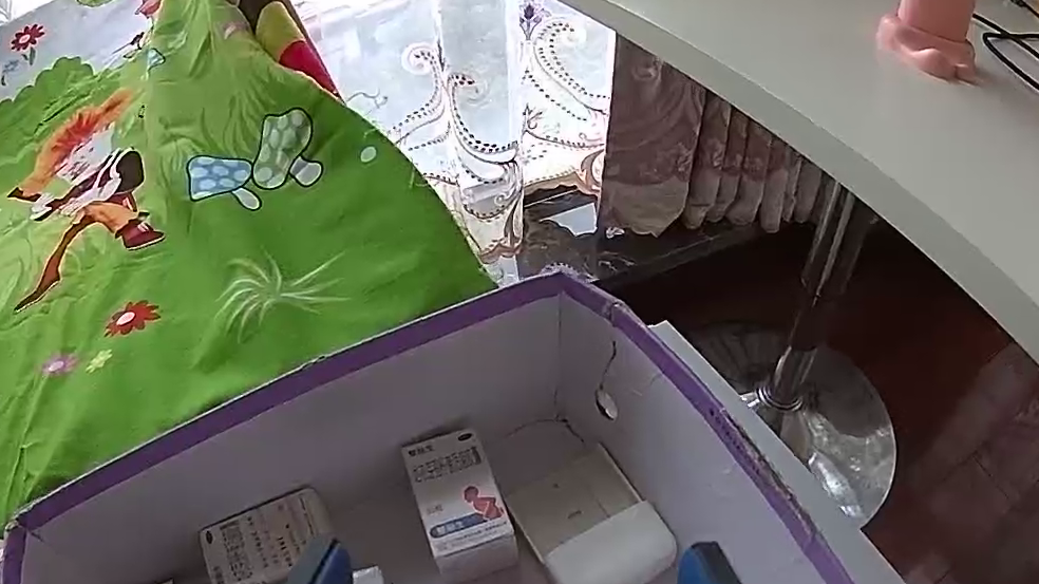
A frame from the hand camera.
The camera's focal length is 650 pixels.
Operator: vertically in the picture, does the white pouch at (597, 533) go down or up to reach the box at (730, 397)? Return JSON.
Robot: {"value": "up"}
Operator: Which direction, right or left, gets the box at (730, 397) over to the white medicine carton at (471, 509)? Return JSON.
Robot: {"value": "left"}
Operator: On the screen, to get to the box at (730, 397), which vertical direction does the white medicine carton at (471, 509) need to take? Return JSON.
Robot: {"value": "up"}
